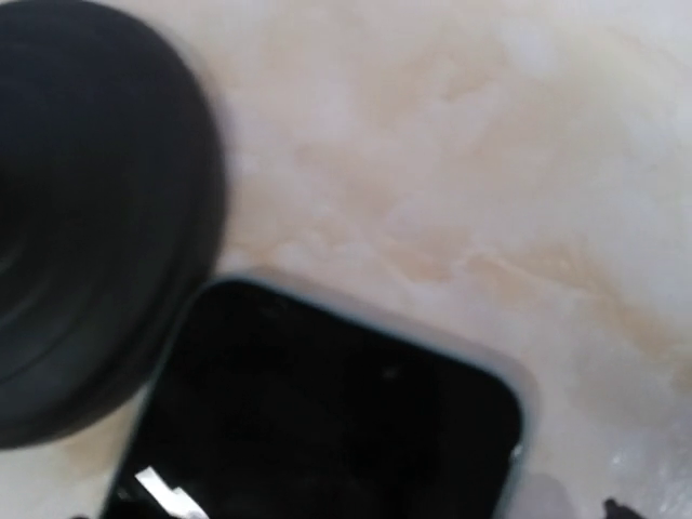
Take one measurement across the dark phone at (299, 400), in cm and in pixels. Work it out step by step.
True size ≈ 7.1 cm
Edge pixels: (150, 400), (516, 400)
Apparent size = 516 − 150 = 366 px
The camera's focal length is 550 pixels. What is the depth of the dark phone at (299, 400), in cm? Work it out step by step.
Depth = focal length × true size ÷ apparent size = 550 × 7.1 ÷ 366 = 10.7 cm
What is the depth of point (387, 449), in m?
0.099
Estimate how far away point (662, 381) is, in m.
0.105
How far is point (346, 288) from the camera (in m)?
0.115
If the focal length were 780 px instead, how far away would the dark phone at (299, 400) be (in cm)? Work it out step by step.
Depth = focal length × true size ÷ apparent size = 780 × 7.1 ÷ 366 = 15.1 cm
